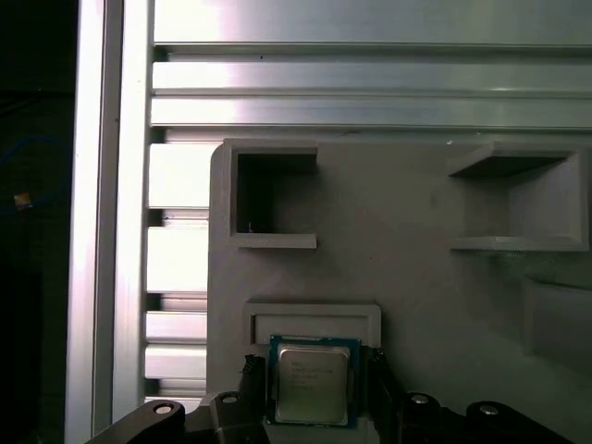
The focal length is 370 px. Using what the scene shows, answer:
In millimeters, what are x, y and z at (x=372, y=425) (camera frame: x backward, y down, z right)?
(-151, 83, 32)

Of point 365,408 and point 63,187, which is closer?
point 365,408

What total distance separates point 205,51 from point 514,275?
0.589 ft

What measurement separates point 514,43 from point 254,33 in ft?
0.411

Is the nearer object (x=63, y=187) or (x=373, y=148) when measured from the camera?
(x=373, y=148)

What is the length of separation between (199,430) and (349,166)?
118mm

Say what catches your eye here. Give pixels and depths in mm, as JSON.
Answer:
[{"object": "cpu", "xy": [313, 386], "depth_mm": 148}, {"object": "grey holder", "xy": [398, 240], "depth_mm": 164}]

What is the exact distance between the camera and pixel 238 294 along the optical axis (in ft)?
0.542

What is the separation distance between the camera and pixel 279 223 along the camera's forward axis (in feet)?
0.544

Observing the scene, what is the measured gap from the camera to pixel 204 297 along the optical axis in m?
0.175

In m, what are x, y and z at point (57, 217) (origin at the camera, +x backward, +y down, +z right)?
(-1.038, -0.025, -0.684)

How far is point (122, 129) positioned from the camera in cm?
17.6

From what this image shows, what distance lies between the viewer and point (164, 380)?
0.568 ft

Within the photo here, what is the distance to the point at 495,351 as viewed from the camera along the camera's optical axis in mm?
162

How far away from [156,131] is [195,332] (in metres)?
0.099

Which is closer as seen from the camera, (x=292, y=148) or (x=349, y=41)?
(x=292, y=148)

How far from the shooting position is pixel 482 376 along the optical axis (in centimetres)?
16.2

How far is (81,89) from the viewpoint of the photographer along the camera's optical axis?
17.6 centimetres
